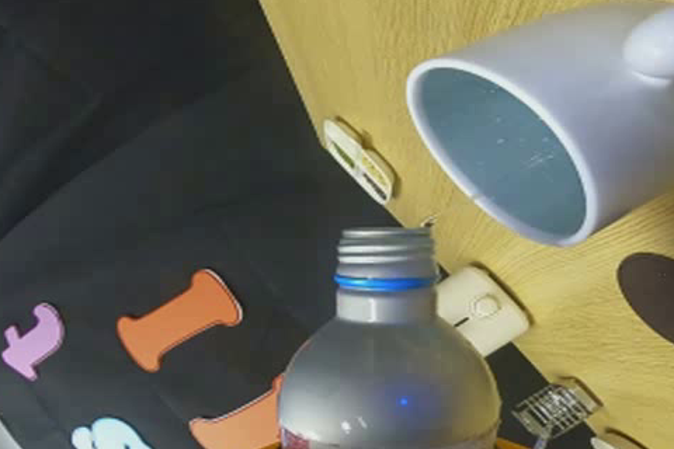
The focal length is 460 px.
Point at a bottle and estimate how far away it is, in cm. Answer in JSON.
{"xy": [391, 393], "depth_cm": 10.6}
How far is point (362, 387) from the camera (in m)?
0.108
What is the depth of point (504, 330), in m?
0.577
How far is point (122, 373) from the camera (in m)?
0.993
